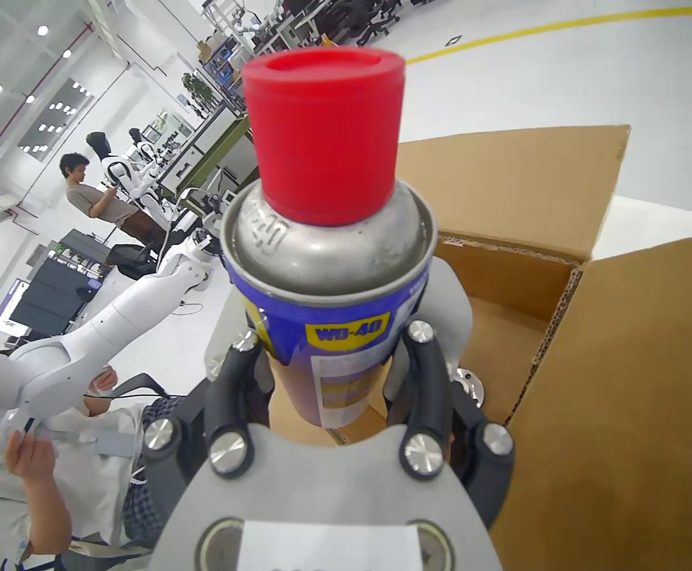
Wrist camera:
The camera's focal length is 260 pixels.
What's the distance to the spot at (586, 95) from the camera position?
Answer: 46.6 inches.
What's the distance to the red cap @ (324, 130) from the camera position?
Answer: 1.9 inches.
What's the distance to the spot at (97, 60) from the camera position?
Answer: 181.5 inches.
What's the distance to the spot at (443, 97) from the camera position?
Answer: 75.8 inches.
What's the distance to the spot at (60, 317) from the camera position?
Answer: 142.9 inches.
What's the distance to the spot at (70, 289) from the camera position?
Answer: 148.9 inches.
